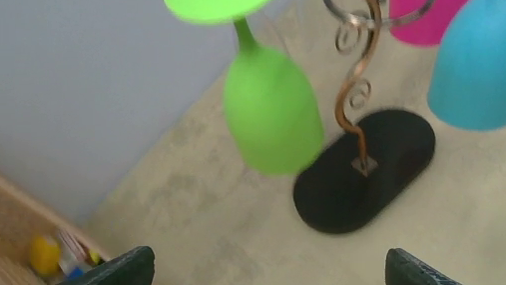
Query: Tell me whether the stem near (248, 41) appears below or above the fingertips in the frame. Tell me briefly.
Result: In the frame, the stem near (248, 41) is above the fingertips.
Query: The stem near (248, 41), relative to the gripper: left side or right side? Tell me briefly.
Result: Left, I think.
